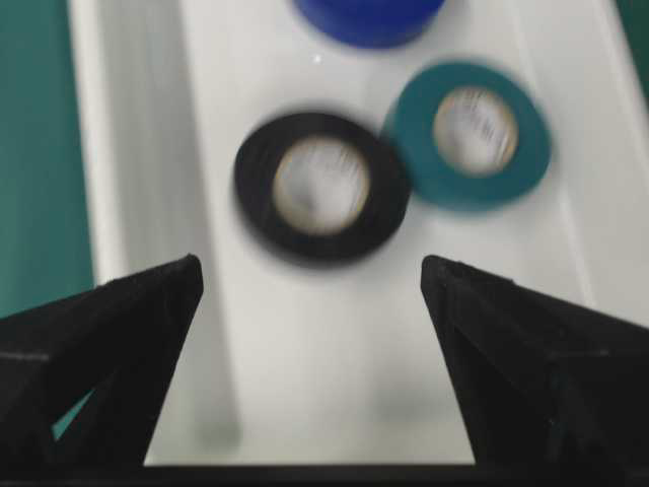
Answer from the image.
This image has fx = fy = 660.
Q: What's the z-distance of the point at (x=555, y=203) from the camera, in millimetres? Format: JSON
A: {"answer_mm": 304}
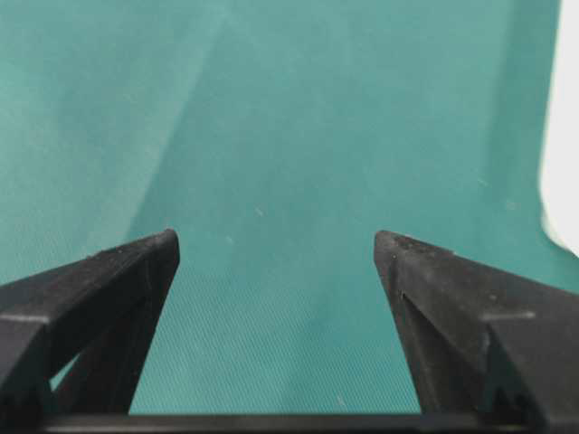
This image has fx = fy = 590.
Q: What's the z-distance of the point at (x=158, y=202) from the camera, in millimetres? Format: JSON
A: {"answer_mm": 259}
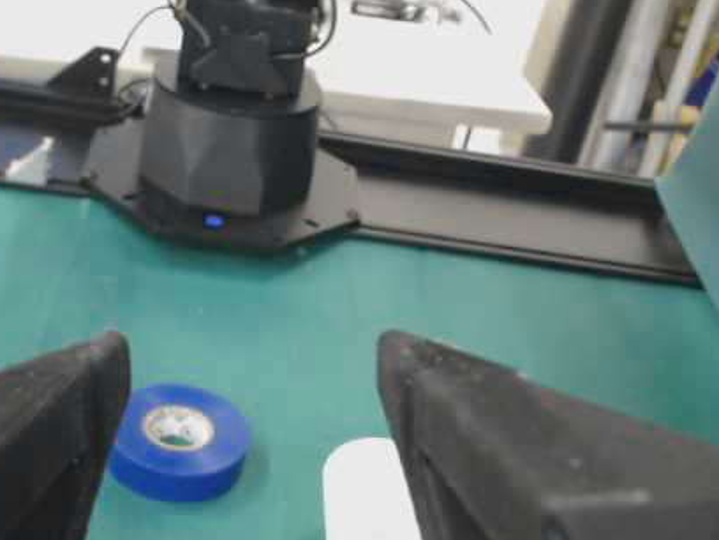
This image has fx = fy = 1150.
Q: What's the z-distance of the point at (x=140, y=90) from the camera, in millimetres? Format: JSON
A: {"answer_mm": 1069}
